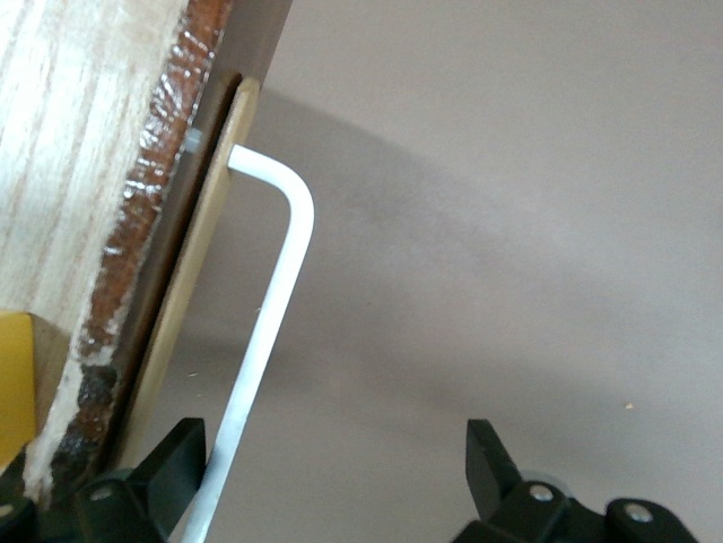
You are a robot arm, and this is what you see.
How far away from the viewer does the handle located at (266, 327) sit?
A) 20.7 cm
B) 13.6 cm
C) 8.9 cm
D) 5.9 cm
B)
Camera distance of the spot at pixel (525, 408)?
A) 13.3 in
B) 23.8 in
A)
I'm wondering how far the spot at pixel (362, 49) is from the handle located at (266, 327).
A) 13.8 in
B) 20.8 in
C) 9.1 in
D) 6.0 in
C)
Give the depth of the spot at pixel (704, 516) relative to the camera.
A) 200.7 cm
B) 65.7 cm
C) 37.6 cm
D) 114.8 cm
C)
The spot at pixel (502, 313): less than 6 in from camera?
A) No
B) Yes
A)
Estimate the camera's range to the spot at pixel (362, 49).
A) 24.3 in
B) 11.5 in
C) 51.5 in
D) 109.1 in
B)
